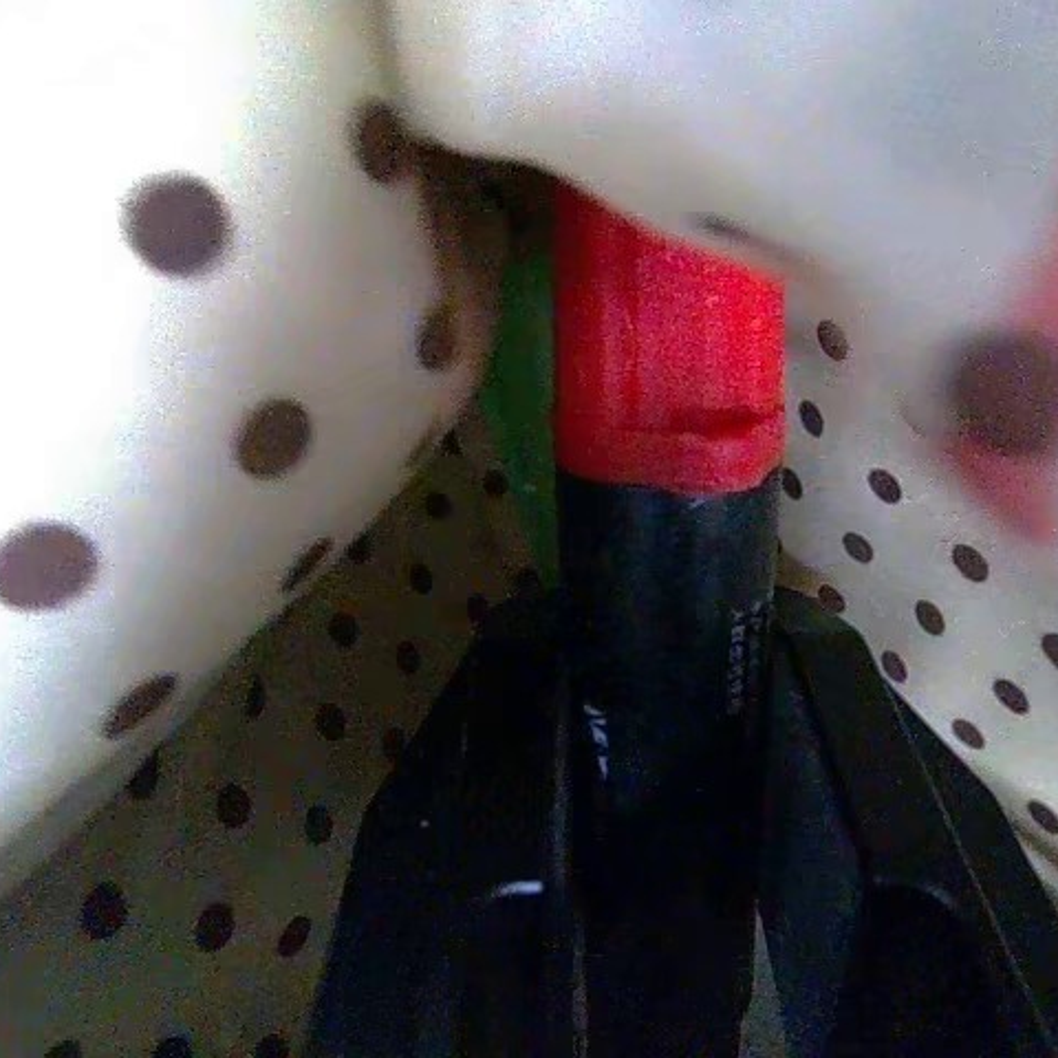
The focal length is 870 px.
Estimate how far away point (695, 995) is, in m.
0.080
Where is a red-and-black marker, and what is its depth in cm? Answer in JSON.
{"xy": [668, 336], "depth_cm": 6.6}
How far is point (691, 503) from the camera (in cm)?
6.8
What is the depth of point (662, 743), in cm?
7.4
